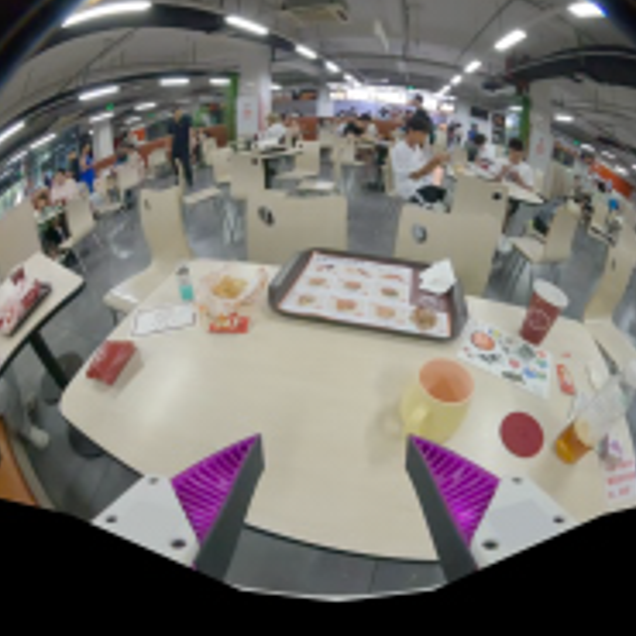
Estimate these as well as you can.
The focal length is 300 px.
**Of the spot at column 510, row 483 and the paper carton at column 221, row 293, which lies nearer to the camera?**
The spot at column 510, row 483

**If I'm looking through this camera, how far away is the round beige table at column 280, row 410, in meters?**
0.438 meters

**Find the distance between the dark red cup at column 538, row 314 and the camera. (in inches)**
19.8 inches

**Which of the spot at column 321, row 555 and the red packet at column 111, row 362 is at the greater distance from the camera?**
The spot at column 321, row 555

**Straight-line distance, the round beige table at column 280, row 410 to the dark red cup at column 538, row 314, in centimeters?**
54.1 centimeters

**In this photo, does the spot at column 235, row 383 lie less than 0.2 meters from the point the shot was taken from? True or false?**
False

